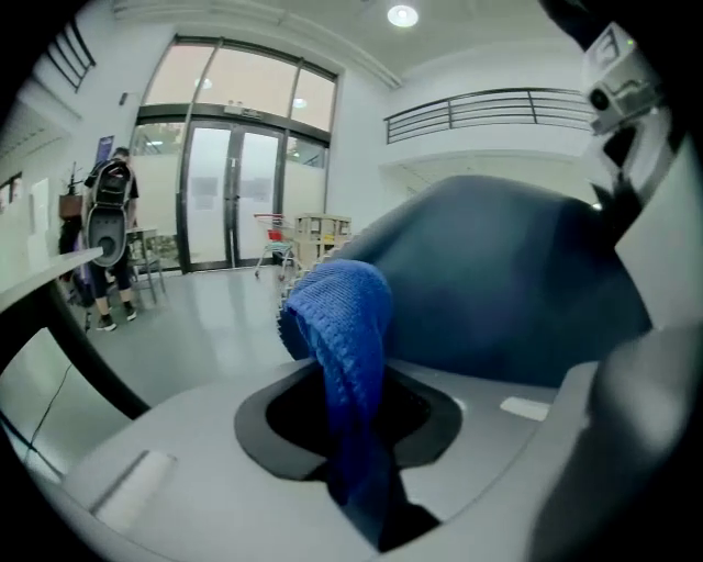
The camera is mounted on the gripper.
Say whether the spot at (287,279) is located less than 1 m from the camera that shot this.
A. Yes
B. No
B.
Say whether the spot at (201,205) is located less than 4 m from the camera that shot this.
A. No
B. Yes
B.
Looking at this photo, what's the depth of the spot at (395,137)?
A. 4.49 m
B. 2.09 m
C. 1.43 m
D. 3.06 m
D.
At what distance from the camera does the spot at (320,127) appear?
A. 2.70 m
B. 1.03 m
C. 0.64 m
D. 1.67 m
A.
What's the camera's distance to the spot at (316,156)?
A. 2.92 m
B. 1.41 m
A.
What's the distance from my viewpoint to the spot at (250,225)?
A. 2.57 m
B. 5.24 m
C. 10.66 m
A.
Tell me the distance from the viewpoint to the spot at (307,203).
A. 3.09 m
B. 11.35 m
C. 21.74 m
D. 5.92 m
A.
